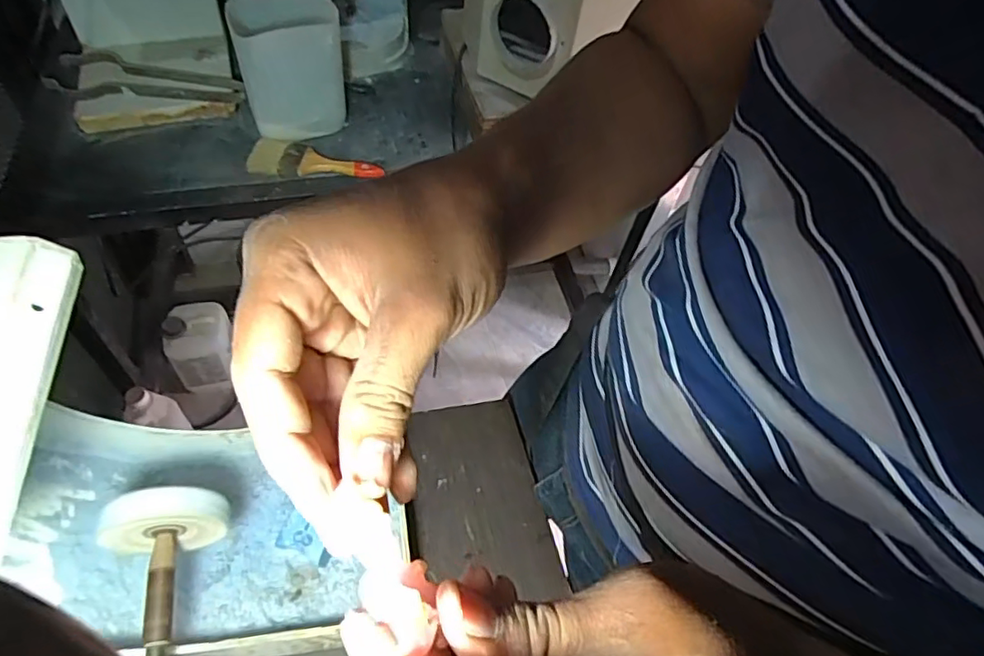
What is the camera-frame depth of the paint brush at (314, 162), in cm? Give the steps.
Edges: (248, 155), (384, 172)
Actual size parallel to the image plane ≈ 21.2 cm
Size in the image = √((384 - 248)² + (172 - 155)²) = 137 px
Focal length ≈ 590 px
Depth = focal length · actual size / size in the image = 590 · 21.2 / 137 = 91.3 cm
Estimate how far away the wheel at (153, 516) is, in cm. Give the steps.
Edges: (97, 524), (230, 514)
Actual size parallel to the image plane ≈ 10.2 cm
Size in the image = √((230 - 97)² + (524 - 514)²) = 133 px
Depth = focal length · actual size / size in the image = 590 · 10.2 / 133 = 45.2 cm
